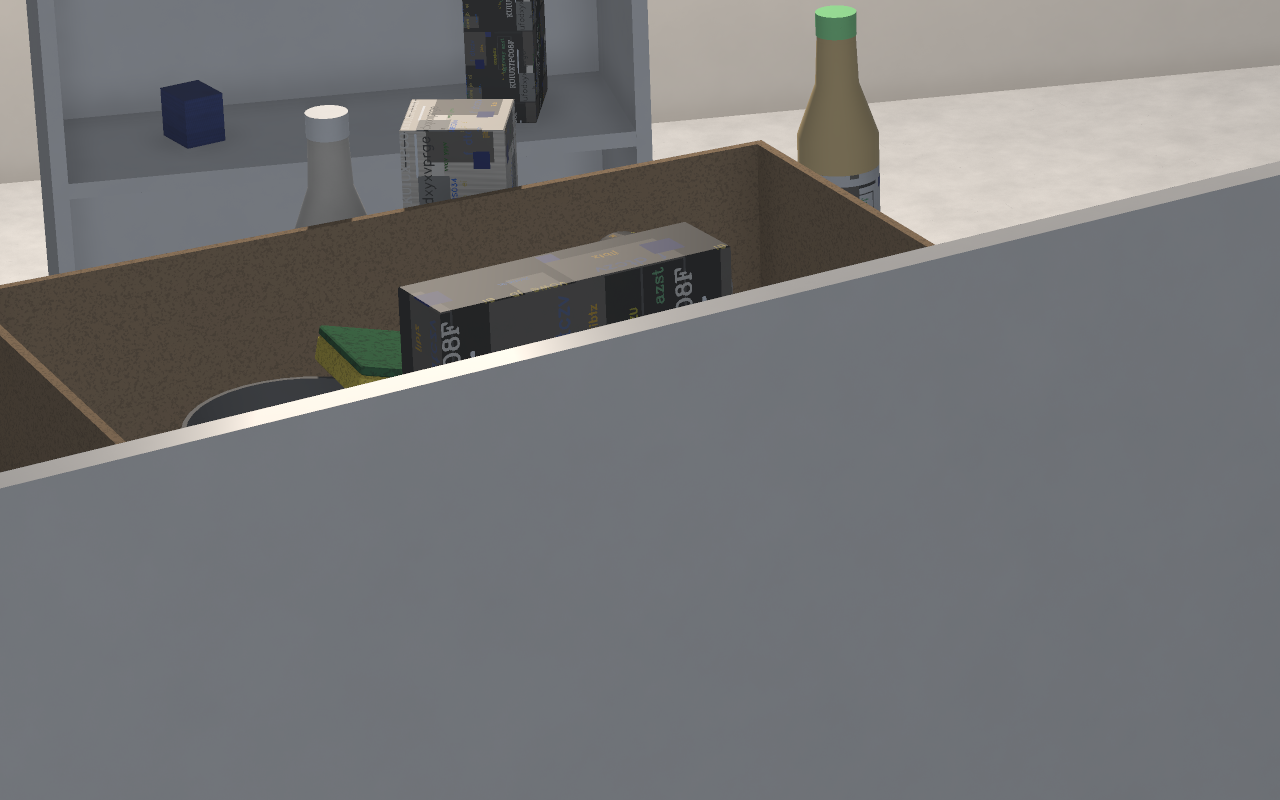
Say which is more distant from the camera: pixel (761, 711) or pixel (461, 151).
Pixel (461, 151) sits farther back.
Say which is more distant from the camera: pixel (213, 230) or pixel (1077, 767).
Pixel (213, 230) sits farther back.
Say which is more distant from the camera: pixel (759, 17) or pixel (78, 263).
Pixel (759, 17) sits farther back.
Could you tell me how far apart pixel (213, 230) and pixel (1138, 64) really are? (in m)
Approximately 2.15 metres.
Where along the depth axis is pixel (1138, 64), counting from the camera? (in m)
6.57 metres or so.
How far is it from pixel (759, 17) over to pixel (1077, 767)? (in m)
~3.48 metres
